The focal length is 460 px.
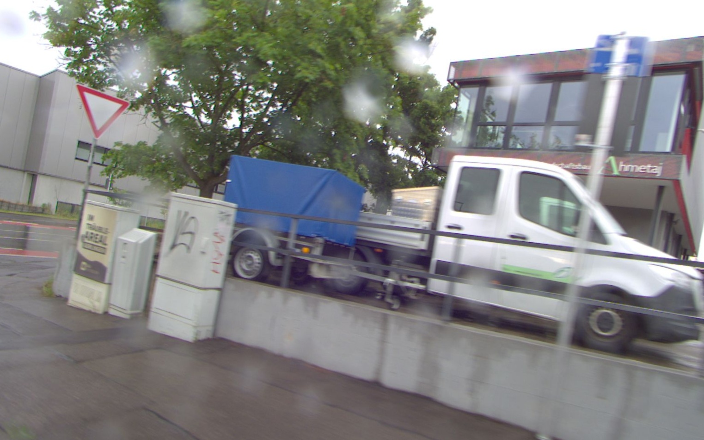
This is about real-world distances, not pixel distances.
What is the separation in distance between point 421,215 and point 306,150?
291 inches

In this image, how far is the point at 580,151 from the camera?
3706mm

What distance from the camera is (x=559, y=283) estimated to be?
221 inches

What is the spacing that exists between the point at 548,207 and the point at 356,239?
2.71m

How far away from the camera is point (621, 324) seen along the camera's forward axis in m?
5.24

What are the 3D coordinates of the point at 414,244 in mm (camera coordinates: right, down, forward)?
(914, 343, 6594)

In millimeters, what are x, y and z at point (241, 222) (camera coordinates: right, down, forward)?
(-1488, 41, 6220)

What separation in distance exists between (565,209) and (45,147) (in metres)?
38.5

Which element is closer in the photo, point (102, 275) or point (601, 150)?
point (601, 150)

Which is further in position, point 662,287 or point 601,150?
point 662,287

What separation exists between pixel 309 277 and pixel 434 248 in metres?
1.95

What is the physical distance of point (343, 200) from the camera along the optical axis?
6099mm

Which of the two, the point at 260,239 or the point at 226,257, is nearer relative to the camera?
the point at 226,257

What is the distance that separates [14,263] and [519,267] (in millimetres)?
11202

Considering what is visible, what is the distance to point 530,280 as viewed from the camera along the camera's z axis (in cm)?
573

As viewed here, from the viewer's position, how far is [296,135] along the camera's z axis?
1268 cm

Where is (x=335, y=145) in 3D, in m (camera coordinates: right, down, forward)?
(-0.43, -1.85, 12.01)

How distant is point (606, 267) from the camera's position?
5320mm

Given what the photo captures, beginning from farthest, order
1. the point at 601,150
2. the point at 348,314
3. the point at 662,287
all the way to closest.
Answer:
1. the point at 662,287
2. the point at 348,314
3. the point at 601,150

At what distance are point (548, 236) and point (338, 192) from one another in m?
2.74

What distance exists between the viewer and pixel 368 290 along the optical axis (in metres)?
8.47

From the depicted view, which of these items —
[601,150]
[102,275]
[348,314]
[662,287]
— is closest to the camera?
[601,150]

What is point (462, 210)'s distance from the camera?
20.8 feet
